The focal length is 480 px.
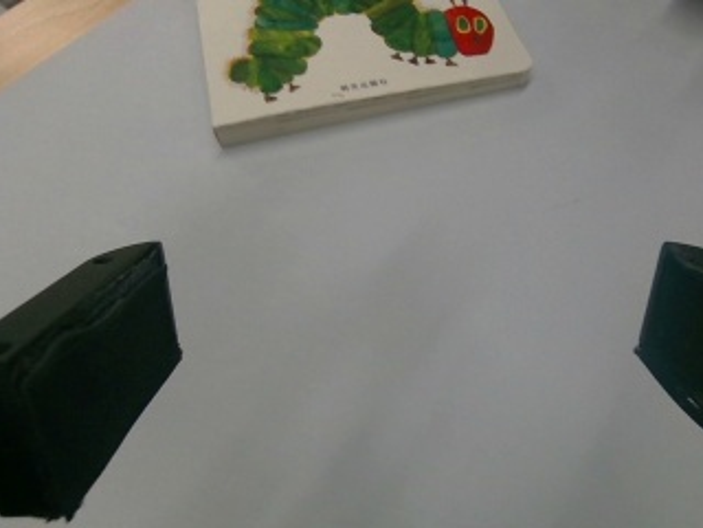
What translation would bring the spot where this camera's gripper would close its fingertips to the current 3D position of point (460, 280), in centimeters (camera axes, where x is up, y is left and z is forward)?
(-0.6, -3.4, 10.6)

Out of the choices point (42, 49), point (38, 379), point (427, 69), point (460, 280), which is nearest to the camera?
point (38, 379)

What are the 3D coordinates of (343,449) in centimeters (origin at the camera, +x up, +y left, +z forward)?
(-7.4, 0.3, 19.0)

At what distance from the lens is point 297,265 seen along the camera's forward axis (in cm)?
22.6

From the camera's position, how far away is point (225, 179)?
0.25m

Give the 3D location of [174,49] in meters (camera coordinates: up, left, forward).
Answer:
(0.130, 0.107, 0.294)

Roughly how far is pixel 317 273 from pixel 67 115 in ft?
0.58

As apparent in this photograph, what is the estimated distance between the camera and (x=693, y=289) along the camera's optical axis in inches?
2.79

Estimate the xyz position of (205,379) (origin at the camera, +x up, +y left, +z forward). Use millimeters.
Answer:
(-49, 62, 206)

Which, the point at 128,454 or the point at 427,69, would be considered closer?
the point at 128,454

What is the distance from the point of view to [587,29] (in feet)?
0.92

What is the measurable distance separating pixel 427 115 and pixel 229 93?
0.11 metres

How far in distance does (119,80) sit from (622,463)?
32.2 cm

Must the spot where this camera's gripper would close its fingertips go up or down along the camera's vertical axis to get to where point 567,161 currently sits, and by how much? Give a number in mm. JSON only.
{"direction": "up", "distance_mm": 55}

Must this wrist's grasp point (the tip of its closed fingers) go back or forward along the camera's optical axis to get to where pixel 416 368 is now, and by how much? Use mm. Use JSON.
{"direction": "forward", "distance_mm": 90}

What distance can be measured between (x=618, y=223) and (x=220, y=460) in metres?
0.21

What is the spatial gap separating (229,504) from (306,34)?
240 mm

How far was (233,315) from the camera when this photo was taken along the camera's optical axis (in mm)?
218

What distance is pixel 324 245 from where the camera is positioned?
0.23m

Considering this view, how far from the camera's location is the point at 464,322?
0.21 m

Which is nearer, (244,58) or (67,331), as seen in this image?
(67,331)

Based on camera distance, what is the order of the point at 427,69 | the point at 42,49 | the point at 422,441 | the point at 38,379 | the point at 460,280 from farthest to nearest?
the point at 42,49 → the point at 427,69 → the point at 460,280 → the point at 422,441 → the point at 38,379

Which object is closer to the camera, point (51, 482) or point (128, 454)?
point (51, 482)

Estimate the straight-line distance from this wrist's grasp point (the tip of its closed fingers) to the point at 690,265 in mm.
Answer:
54

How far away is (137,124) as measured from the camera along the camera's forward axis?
0.887ft

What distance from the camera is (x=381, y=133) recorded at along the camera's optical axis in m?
0.26

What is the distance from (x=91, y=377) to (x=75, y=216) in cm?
21.0
